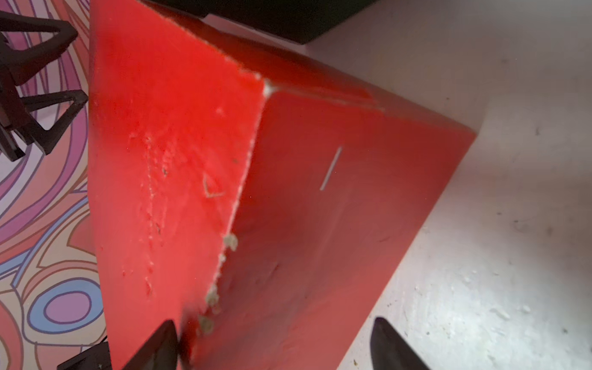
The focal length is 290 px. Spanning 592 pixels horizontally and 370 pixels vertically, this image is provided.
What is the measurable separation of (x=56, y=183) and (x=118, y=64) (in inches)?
19.09

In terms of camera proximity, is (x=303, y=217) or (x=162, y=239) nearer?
(x=303, y=217)

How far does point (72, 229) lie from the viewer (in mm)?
524

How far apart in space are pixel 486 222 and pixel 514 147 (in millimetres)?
32

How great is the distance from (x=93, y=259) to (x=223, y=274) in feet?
2.06

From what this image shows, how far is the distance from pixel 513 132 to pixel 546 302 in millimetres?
63

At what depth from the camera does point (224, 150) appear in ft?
0.21

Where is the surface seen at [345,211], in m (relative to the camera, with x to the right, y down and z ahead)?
(0.015, 0.008, 0.092)

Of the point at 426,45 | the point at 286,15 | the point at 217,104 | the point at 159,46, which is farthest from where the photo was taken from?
the point at 286,15

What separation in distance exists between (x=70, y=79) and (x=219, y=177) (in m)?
0.59

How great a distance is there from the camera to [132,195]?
134 millimetres

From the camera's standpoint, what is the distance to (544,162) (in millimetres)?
118

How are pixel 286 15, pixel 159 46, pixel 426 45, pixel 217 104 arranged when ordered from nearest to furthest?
pixel 217 104
pixel 159 46
pixel 426 45
pixel 286 15

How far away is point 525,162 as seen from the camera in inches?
4.82

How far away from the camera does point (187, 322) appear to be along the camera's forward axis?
0.08 metres

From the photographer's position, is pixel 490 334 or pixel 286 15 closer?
pixel 490 334

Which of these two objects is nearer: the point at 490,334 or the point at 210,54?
the point at 210,54

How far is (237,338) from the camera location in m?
0.09

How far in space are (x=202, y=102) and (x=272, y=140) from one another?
0.087 ft

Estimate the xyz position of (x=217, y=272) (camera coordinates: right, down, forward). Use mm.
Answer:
(-19, 20, 70)

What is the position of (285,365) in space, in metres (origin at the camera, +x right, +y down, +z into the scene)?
(-0.005, 0.072, 0.127)

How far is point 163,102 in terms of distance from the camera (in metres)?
0.10

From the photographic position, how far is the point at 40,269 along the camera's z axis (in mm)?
505
